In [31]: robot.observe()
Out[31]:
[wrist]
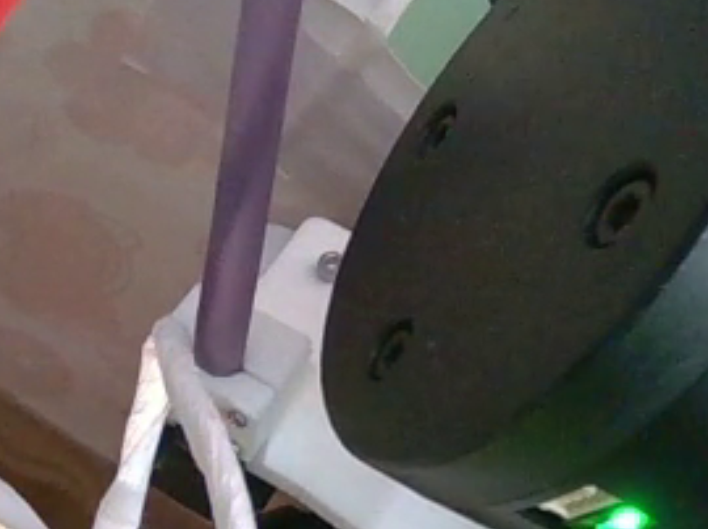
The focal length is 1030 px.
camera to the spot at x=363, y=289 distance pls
~105 mm
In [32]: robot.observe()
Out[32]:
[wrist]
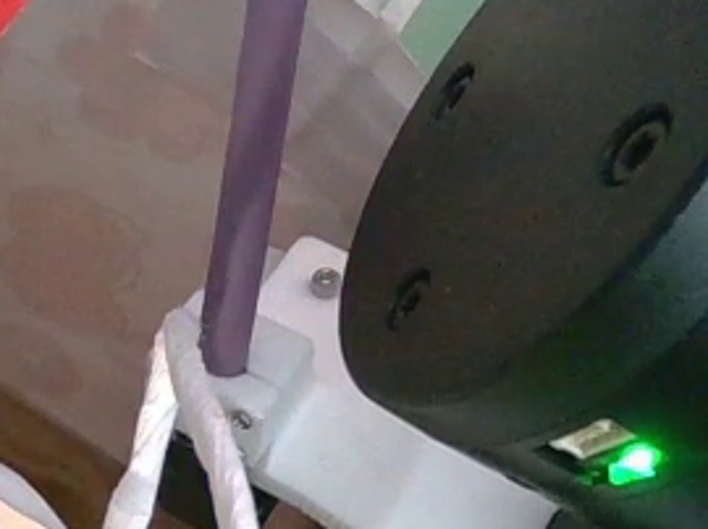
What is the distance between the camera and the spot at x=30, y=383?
~350 mm
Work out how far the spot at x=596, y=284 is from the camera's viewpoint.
~75 mm
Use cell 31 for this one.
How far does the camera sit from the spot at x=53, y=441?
~354 mm
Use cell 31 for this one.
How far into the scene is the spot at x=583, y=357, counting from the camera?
~68 mm
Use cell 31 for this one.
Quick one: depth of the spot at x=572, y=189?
~80 mm
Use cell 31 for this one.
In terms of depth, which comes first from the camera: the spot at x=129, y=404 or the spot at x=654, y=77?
the spot at x=654, y=77
